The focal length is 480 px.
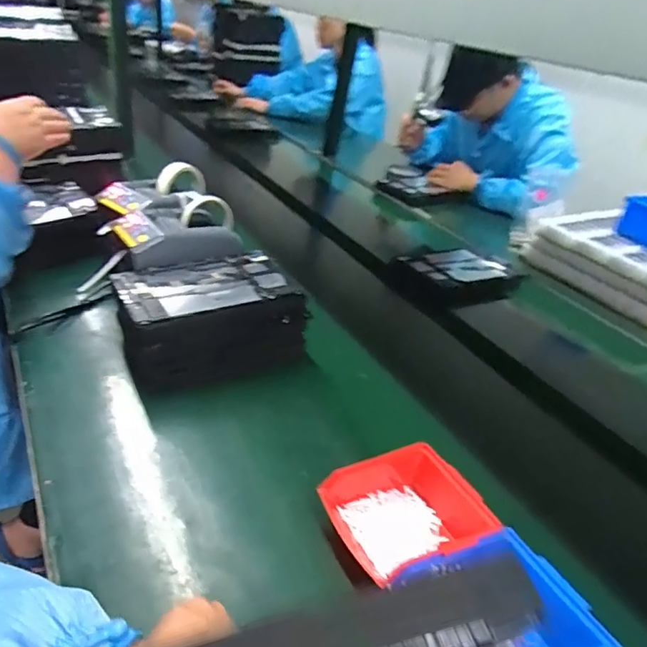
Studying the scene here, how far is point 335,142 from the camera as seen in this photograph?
1785 millimetres

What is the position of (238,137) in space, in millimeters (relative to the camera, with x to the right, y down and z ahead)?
(-367, -719, 2061)

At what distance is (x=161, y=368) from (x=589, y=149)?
205.8 cm

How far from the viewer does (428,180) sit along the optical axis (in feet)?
5.320

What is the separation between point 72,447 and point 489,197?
132.5 centimetres

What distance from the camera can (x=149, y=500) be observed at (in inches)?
18.69

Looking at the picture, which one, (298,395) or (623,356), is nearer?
(298,395)

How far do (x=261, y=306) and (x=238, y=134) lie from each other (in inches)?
62.89

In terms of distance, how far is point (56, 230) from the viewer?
2.794 ft

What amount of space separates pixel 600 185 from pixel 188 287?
6.669 ft

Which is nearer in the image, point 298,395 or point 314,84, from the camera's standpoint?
point 298,395

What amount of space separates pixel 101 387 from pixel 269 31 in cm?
230.7

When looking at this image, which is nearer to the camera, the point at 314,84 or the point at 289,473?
the point at 289,473

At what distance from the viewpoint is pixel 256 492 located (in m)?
0.509

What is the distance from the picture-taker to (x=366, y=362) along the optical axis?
0.773m

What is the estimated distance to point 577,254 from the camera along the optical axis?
115.4 centimetres

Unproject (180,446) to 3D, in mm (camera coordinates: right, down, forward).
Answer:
(-174, 150, 542)

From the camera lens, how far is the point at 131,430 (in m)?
0.552

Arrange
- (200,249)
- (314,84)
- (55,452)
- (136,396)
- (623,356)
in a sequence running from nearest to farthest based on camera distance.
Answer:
(55,452)
(136,396)
(200,249)
(623,356)
(314,84)

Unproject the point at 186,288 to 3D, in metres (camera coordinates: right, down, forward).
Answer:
(-0.199, -0.044, 0.679)

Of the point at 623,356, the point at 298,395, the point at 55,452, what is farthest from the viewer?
the point at 623,356

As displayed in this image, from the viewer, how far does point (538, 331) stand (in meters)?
1.142

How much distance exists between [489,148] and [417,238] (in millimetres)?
305
